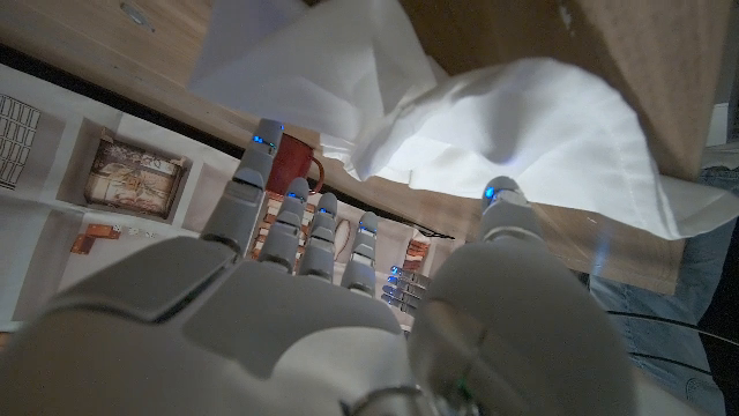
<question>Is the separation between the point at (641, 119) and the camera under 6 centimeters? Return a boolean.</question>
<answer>false</answer>
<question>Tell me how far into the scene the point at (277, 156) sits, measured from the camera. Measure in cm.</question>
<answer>36.2 centimeters</answer>
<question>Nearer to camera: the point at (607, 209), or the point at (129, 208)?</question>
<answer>the point at (607, 209)</answer>
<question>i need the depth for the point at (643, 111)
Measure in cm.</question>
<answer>11.4 centimeters</answer>
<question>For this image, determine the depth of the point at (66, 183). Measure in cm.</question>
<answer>45.7 centimeters</answer>
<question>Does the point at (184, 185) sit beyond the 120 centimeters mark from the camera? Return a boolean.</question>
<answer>false</answer>
